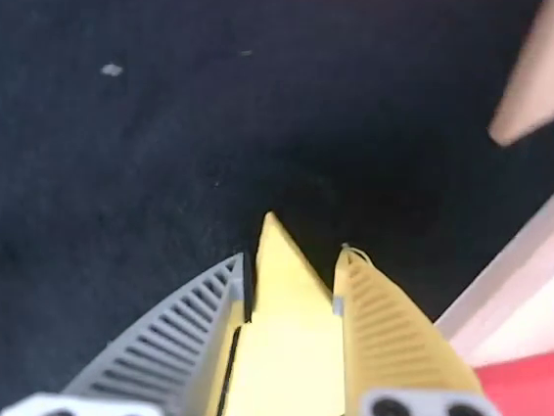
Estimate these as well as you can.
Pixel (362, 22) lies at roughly 7.5 cm from the camera.
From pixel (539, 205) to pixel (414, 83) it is 4.2 cm.
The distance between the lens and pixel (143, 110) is 8.5 cm.
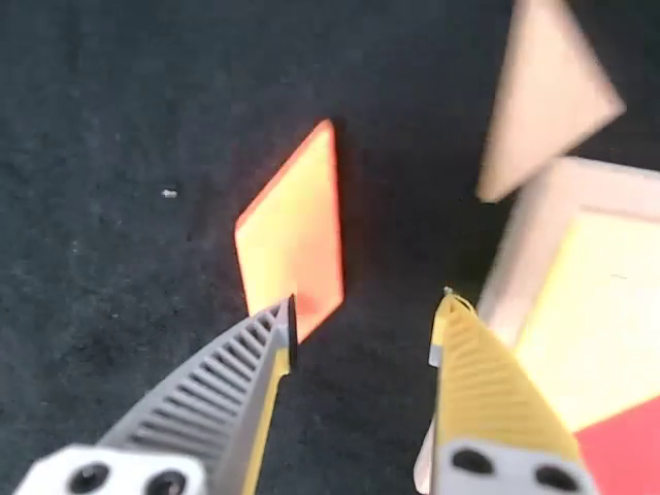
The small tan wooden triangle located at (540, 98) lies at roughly 10.6 cm from the camera.
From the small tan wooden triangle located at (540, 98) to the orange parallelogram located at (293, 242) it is 6.6 cm.
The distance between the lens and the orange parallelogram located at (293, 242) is 11.8 cm.
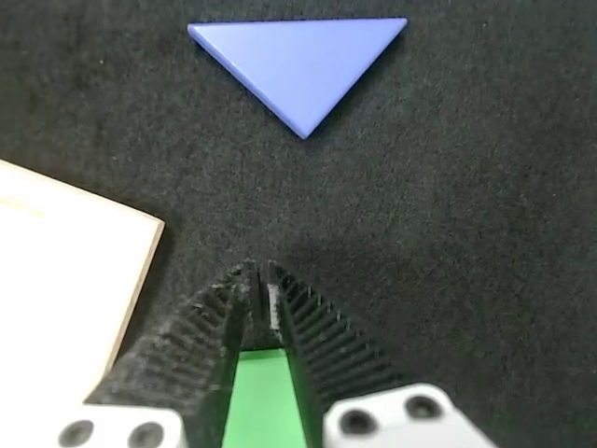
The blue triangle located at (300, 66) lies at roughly 13.0 cm from the camera.
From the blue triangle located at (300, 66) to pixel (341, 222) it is 5.1 cm.
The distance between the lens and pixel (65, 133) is 13.3 cm.
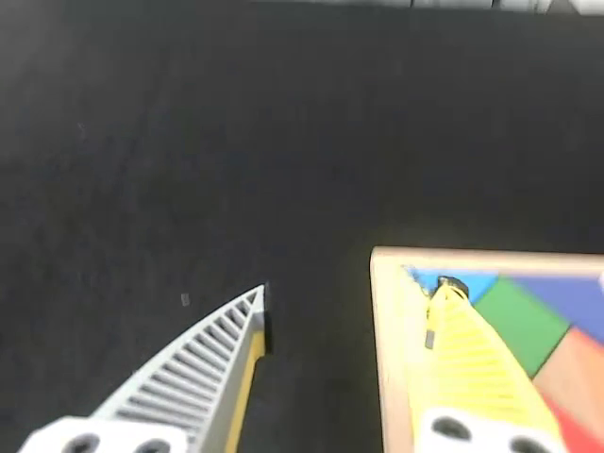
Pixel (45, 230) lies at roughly 22.0 cm from the camera.
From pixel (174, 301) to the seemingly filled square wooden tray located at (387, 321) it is 9.7 cm.
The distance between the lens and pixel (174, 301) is 19.7 cm.
